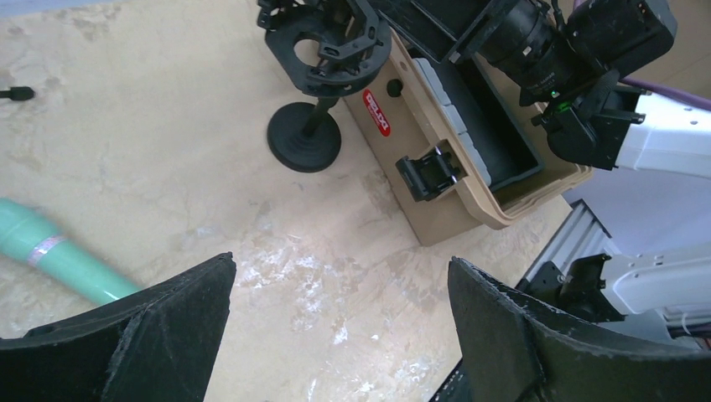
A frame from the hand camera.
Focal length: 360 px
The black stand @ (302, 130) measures 110 millimetres across.
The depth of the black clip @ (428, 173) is 433 millimetres.
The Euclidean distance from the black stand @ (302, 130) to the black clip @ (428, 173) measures 202 millimetres.
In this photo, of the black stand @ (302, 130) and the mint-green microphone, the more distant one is the black stand.
